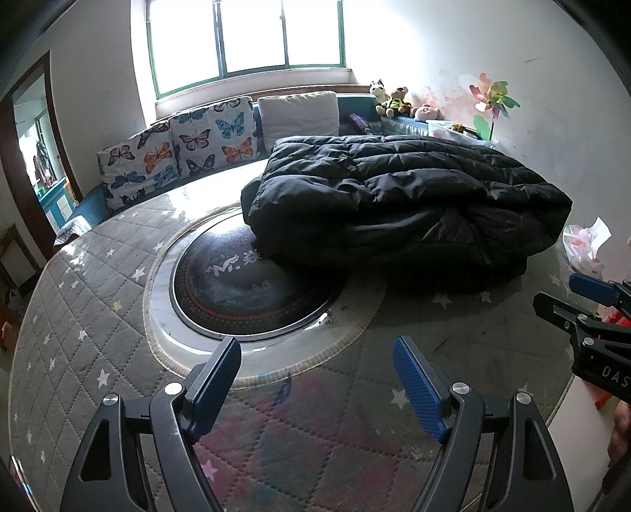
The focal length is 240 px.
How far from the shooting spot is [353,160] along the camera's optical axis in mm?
279

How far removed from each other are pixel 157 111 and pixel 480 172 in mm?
2807

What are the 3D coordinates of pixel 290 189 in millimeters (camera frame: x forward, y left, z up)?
(217, 23, 78)

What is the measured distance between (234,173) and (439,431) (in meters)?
0.616

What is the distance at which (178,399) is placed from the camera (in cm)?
6.4

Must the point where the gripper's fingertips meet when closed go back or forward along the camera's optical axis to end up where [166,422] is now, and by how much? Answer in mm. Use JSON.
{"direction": "back", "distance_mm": 79}

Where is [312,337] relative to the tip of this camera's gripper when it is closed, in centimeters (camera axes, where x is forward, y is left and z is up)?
(7.8, 0.3, -2.2)

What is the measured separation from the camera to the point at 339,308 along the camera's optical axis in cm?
23.0

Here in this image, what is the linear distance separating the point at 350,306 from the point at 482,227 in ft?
0.573

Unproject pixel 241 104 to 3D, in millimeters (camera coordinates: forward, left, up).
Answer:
(1493, 578, 1322)

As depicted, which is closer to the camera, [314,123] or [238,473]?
[238,473]

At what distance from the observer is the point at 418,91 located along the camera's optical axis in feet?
4.992

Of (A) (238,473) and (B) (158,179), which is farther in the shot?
(B) (158,179)

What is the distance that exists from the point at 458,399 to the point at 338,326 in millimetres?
155

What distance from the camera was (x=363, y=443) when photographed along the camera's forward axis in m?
0.138

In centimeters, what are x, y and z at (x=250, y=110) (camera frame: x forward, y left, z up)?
(153.6, 51.0, 126.9)

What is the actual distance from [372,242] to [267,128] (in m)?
1.868

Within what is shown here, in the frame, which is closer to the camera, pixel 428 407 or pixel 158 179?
pixel 428 407

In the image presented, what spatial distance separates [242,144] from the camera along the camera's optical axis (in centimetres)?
161.8

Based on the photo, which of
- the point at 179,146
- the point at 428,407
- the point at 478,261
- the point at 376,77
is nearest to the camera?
the point at 428,407

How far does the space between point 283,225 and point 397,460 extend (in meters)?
0.221

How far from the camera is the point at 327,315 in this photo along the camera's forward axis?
0.738 feet

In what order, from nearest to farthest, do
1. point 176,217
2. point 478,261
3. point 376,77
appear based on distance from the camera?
point 478,261 < point 176,217 < point 376,77

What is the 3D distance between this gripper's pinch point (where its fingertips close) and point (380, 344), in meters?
0.090

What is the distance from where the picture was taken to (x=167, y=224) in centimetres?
39.5

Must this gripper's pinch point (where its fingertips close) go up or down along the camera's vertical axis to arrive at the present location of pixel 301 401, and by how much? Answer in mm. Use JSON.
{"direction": "down", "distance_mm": 64}

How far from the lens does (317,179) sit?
0.237 m
